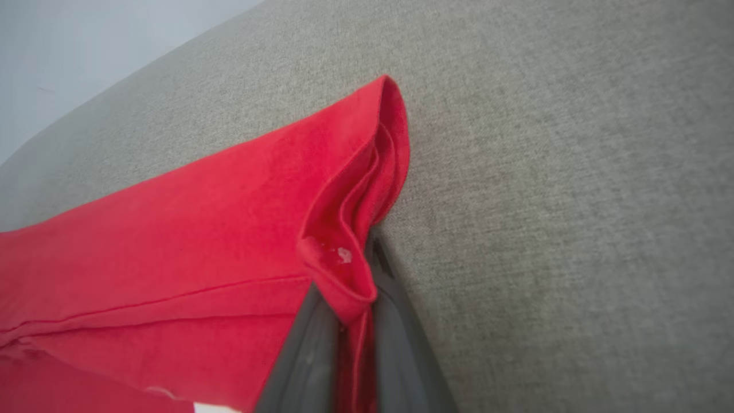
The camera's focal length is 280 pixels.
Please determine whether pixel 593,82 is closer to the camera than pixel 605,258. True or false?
False
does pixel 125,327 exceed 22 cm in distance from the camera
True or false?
False
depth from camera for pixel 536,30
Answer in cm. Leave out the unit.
11.7
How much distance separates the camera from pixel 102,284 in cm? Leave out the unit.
11.9
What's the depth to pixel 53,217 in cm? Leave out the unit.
16.3
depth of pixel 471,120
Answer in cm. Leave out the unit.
10.7
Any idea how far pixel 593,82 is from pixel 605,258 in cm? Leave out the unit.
6.5
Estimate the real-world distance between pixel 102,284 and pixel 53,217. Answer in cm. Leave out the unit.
9.3
